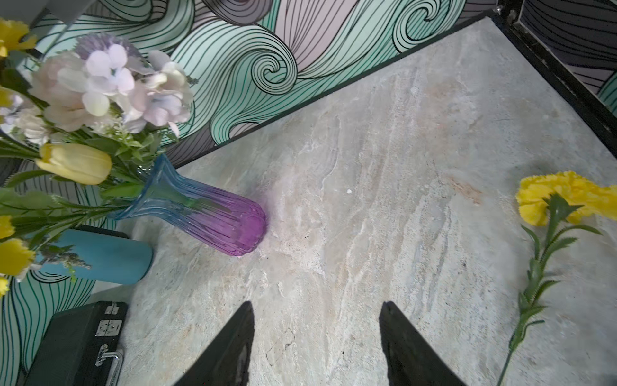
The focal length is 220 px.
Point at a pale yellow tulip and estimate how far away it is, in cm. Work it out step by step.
Location: (75, 163)
Opposite edges: (68, 178), (81, 144)
Apparent size = √((81 - 68)² + (178 - 144)²) = 36 px
Actual size ≈ 3.0 cm
Distance from the camera = focal length × actual size / apparent size = 220 × 3.0 / 36 = 18.3 cm
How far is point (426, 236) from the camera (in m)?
0.31
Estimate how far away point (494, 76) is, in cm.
37.0
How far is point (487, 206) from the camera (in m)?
0.29
